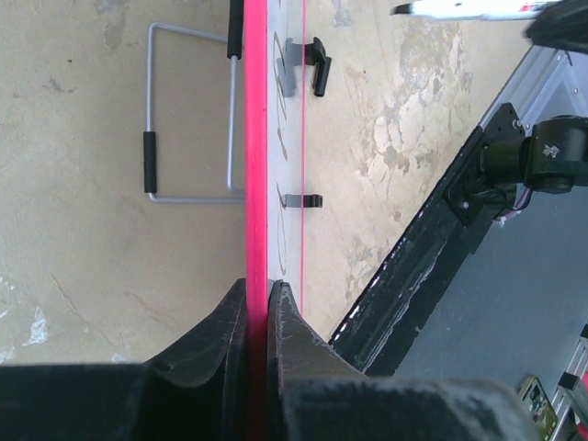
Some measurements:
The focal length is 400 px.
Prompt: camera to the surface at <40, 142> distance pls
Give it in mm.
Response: 296mm.

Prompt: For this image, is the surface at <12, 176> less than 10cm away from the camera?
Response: No.

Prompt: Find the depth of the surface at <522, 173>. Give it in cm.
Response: 51.7cm.

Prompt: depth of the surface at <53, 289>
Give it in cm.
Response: 30.6cm.

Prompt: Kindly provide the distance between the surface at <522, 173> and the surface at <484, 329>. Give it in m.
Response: 0.254m.

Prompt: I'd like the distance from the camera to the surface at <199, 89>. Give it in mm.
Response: 360mm.

